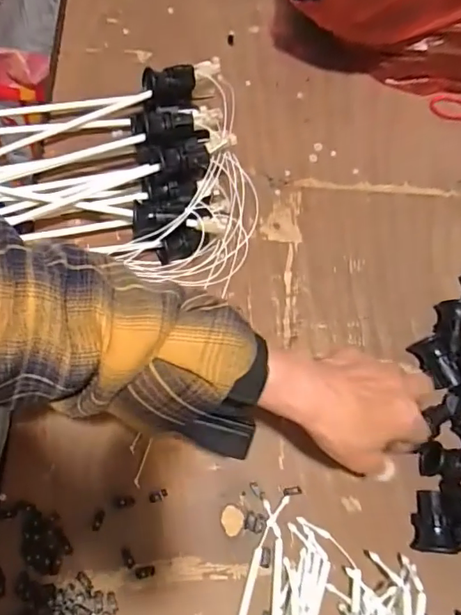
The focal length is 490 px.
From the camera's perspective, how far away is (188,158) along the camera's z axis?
1.402ft

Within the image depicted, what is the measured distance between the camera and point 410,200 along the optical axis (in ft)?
1.75

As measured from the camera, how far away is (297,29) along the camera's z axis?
0.59m

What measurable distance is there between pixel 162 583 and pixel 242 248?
0.971 feet

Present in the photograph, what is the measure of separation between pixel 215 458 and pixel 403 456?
6.34 inches

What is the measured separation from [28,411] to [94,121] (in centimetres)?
28.2

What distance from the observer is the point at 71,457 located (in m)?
0.38

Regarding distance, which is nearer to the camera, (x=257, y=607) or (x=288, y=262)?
(x=257, y=607)

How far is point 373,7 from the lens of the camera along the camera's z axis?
47.6 cm

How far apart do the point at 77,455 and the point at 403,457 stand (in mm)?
275

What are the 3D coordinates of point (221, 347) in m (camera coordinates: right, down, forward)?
(-0.007, 0.023, 0.275)

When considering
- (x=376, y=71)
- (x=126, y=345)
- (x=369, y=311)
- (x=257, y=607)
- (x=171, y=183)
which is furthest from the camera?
(x=376, y=71)

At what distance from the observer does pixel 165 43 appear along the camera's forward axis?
54.8 cm

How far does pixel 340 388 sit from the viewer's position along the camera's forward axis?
33.7 centimetres

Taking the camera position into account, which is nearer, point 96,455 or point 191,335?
point 191,335

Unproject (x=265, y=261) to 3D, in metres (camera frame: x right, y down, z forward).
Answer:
(0.029, -0.040, 0.479)

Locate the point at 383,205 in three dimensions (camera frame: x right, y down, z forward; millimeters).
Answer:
(145, -96, 526)

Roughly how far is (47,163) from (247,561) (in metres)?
0.38

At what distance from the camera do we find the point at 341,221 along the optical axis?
0.51m

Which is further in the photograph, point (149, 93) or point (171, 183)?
point (149, 93)

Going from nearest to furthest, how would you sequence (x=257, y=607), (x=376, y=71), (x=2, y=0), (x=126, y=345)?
(x=126, y=345), (x=257, y=607), (x=376, y=71), (x=2, y=0)

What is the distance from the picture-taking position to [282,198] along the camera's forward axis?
0.51 meters

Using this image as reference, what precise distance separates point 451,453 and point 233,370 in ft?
0.82
